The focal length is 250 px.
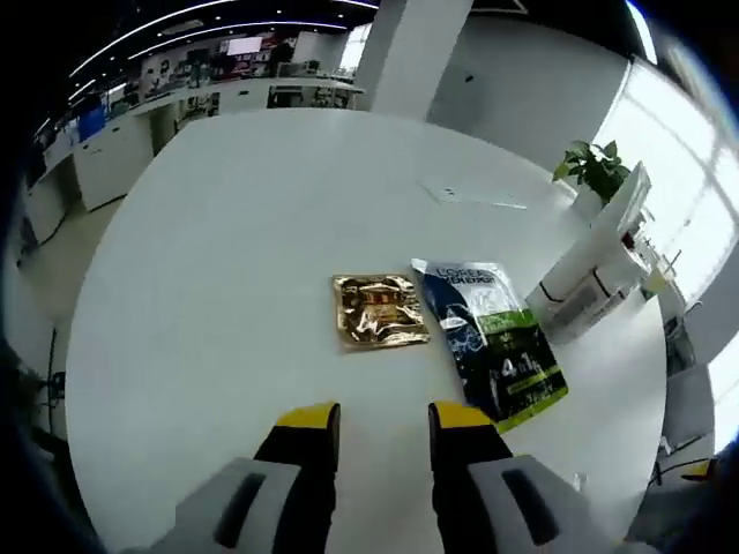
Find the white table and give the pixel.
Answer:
[219, 266]

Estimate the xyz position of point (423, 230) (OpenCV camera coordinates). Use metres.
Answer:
(0.044, -0.065, 0.248)

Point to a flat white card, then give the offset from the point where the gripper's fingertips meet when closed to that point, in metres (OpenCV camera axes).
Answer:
[473,194], offset (0.159, -0.215, 0.242)

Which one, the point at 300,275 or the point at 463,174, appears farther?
the point at 463,174

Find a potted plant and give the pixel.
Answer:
[595, 171]

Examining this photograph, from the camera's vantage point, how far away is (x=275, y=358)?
0.420ft

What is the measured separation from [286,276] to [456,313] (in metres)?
0.13

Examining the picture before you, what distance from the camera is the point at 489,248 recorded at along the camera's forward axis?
265 mm

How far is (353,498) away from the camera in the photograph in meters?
0.09

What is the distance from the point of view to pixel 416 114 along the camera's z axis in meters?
2.10

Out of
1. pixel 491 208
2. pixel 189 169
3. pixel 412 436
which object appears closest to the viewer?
pixel 412 436

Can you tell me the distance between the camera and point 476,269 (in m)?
0.23

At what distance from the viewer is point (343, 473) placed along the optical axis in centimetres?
9.8

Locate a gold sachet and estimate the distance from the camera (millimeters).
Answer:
(378, 309), 167 millimeters

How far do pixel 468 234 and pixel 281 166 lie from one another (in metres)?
0.25

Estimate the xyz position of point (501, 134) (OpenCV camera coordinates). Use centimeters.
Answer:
(131.5, -171.9, 200.6)

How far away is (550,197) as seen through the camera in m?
0.63

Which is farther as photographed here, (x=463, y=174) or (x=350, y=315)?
(x=463, y=174)

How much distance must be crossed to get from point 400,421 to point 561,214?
741 mm

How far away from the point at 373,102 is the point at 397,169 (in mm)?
2242

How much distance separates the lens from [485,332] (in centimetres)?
17.6
